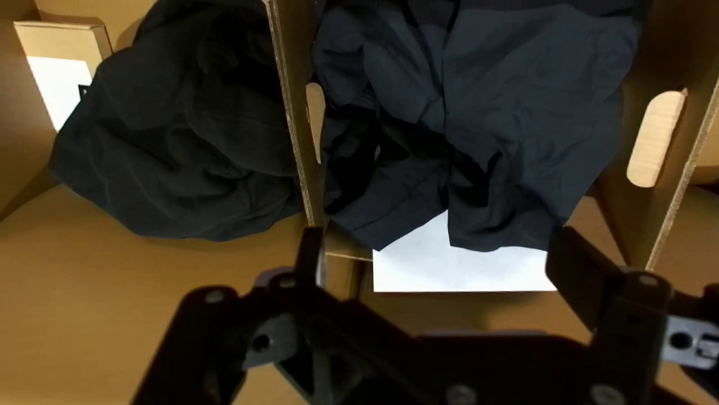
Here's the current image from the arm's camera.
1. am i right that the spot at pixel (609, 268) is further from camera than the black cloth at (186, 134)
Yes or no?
No
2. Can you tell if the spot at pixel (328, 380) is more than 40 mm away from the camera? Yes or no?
Yes
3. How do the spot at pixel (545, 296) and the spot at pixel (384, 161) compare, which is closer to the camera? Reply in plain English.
Between the spot at pixel (545, 296) and the spot at pixel (384, 161), the one closer to the camera is the spot at pixel (384, 161).
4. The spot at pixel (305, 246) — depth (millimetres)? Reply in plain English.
The photo places the spot at pixel (305, 246) at a depth of 141 mm.
